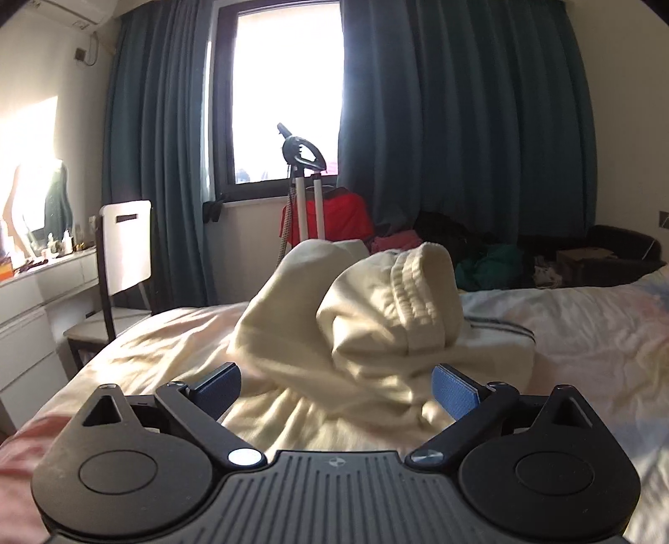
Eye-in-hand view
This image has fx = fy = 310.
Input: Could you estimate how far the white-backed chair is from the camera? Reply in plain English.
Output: Roughly 3.5 feet from the viewpoint.
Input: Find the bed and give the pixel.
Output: (585, 334)
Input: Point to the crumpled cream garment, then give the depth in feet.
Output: (376, 318), 1.0 feet
